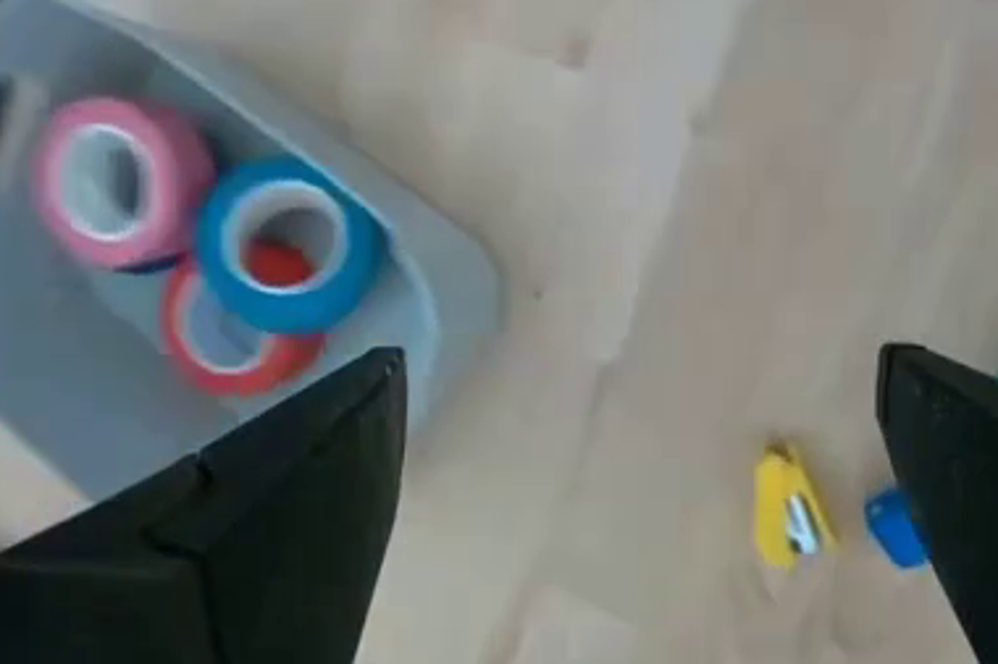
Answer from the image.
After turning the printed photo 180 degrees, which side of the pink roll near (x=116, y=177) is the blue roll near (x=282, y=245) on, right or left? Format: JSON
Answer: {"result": "left"}
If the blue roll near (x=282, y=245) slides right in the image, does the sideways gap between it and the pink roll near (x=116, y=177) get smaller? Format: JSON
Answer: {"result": "no"}
